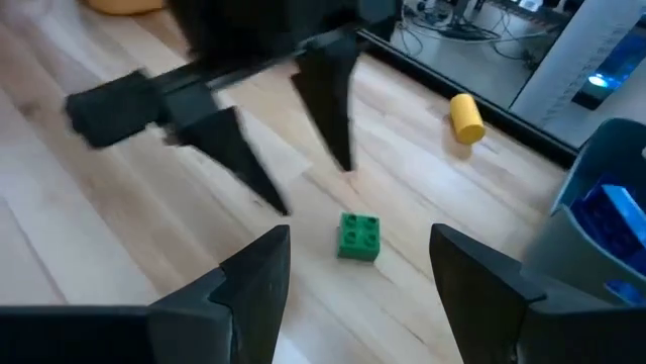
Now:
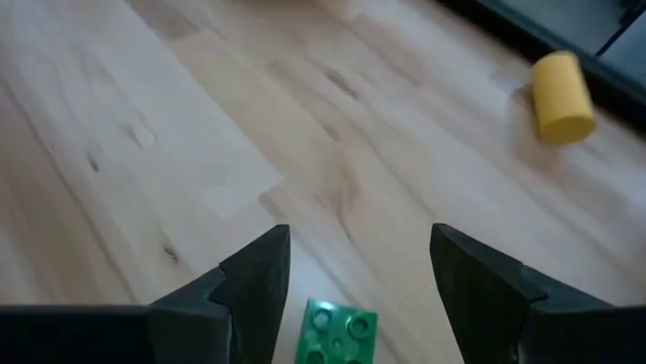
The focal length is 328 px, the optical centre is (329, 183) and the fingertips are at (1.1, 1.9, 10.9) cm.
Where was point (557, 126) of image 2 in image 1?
[465, 132]
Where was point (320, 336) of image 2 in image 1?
[352, 226]
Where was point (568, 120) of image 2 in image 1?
[470, 128]
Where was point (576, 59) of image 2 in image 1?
[472, 96]
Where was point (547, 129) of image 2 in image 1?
[460, 135]
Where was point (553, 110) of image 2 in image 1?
[462, 124]
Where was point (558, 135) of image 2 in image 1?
[466, 137]
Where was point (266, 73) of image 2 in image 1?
[293, 108]
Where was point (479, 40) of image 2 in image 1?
[419, 89]
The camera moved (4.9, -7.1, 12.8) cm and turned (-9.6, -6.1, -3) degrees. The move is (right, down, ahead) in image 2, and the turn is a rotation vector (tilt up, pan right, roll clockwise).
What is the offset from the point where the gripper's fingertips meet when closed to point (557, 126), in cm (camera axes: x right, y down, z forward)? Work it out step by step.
Same point in image 1: (465, 132)
Lens distortion: small
Without the rotation = (465, 132) rotated by (9.6, 6.1, 3) degrees = (519, 78)
Disparity in y = 78 - 126 = -48 px
Pixels from centre = 78 - 183 = -105 px
Depth = (focal length · move down - pixels from centre · move ahead) / disparity = (328 · (-7.1) - (-105) · 12.8) / (-48) = (-2328.8 - (-1344)) / (-48) = -984.8 / (-48) = 20.5 cm
Right of the camera ≈ 14.4 cm
Down from the camera ≈ -3.6 cm
From the fingertips = (right, down, depth) - fingertips = (14.4, -3.6, 20.5) - (1.1, 1.9, 10.9) = (13.3, -5.5, 9.6) cm
Would the fingertips close on that exact spot? no
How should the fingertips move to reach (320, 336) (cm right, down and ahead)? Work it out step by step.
Same point in image 1: (352, 226)
Lens distortion: small
Without the rotation = (352, 226) rotated by (9.6, 6.1, 3) degrees = (386, 173)
Disparity in y = 173 - 336 = -163 px
Pixels from centre = 173 - 183 = -10 px
Depth = (focal length · move down - pixels from centre · move ahead) / disparity = (328 · (-7.1) - (-10) · 12.8) / (-163) = (-2328.8 - (-128)) / (-163) = -2200.8 / (-163) = 13.5 cm
Right of the camera = (x - centre x) · depth / focal length = (320 - 329) · 13.5 / 328 = -0.4 cm
Down from the camera = (y - centre y) · depth / focal length = (336 - 183) · 13.5 / 328 = 6.3 cm
From the fingertips = (right, down, depth) - fingertips = (-0.4, 6.3, 13.5) - (1.1, 1.9, 10.9) = (-1.5, 4.4, 2.6) cm
Would the fingertips close on that exact spot? no
